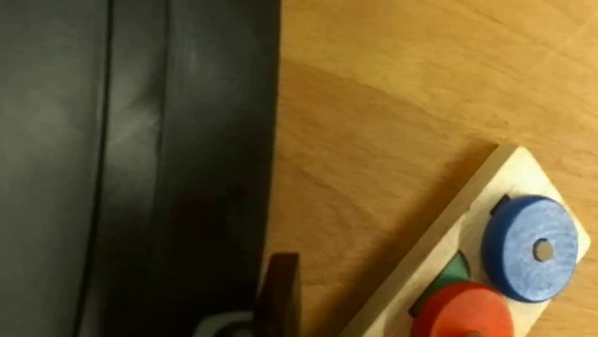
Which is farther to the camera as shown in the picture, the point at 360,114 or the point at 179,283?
the point at 360,114

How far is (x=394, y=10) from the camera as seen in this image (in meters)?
0.20

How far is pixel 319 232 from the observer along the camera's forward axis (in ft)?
0.65

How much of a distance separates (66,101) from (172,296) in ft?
0.15

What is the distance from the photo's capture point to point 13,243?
123 millimetres

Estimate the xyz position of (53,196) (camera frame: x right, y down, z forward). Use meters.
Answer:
(-0.048, 0.006, 0.124)

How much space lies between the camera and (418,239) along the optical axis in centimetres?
21.1

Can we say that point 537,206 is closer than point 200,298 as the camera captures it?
No

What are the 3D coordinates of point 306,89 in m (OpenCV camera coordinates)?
(0.003, -0.025, 0.195)

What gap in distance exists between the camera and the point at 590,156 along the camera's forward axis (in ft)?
0.79

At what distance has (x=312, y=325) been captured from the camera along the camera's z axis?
0.20m

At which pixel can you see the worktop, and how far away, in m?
(482, 16), 0.218 m

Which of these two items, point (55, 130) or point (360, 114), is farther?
point (360, 114)

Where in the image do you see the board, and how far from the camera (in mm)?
(519, 175), 211 mm

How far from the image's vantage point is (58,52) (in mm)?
125

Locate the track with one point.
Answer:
(207,57)

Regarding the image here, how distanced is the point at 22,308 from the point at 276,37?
79 millimetres

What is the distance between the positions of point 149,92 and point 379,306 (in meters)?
0.11

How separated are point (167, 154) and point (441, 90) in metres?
0.12

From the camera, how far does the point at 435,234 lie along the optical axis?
0.673 feet

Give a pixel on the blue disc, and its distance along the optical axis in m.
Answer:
(515, 248), 0.198 m
